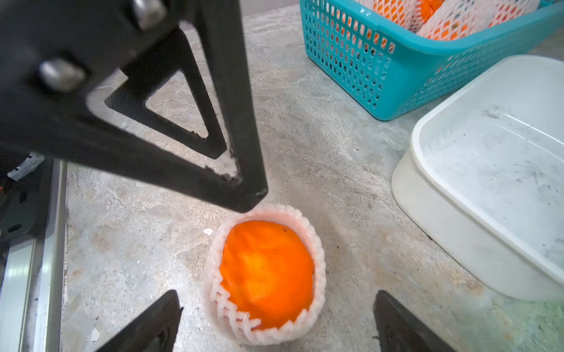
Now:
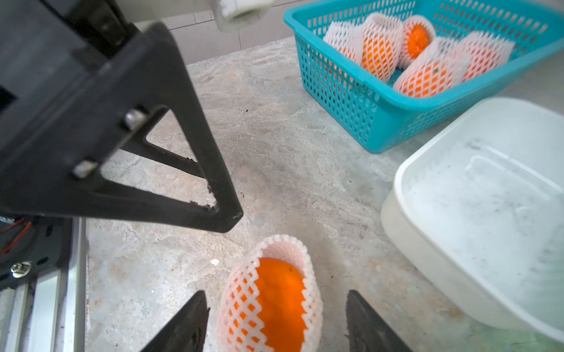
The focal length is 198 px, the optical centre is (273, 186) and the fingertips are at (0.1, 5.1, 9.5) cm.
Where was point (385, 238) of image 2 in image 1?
[396, 207]
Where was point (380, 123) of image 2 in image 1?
[394, 81]
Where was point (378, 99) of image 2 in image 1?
[394, 48]
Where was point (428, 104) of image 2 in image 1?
[455, 46]
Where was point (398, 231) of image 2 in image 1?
[412, 195]
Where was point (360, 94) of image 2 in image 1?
[372, 48]
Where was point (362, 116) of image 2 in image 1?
[371, 77]
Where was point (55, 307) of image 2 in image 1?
[29, 278]
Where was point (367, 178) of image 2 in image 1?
[375, 146]
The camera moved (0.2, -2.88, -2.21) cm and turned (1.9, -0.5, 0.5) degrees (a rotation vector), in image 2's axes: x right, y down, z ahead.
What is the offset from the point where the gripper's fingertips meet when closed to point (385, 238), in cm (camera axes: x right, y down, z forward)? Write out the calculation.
Match in image 1: (396, 207)
Lens distortion: small, but non-square pixels can throw off triangulation
Estimated depth ~ 22.7 cm
Right of the camera ~ 12.9 cm
Down from the camera ~ 5.6 cm
From the fingertips = (right, down, depth) - fingertips = (12.9, 5.6, 22.7) - (0.1, 5.1, 9.5) = (12.8, 0.5, 13.2) cm
Between the fingers? no
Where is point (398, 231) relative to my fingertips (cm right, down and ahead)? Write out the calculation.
Match in image 1: (412, 195)
Lens distortion: small, but non-square pixels can throw off triangulation
Estimated depth ~ 19.6 cm
Right of the camera ~ 12.4 cm
Down from the camera ~ 4.1 cm
From the fingertips = (right, down, depth) - fingertips = (12.4, 4.1, 19.6) - (0.1, 5.1, 9.5) = (12.3, -1.0, 10.1) cm
Between the fingers? no
